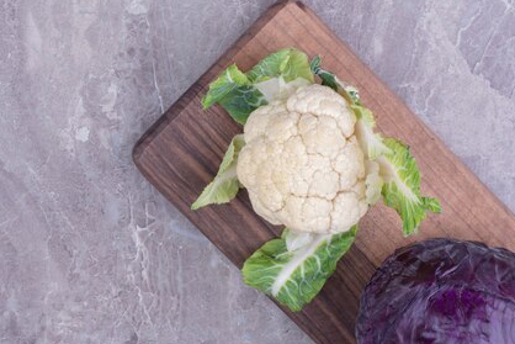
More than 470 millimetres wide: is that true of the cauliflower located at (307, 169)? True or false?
False
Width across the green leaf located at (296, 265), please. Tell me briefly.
Around 70 millimetres across.
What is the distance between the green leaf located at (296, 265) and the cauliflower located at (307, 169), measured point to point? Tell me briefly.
approx 104 millimetres
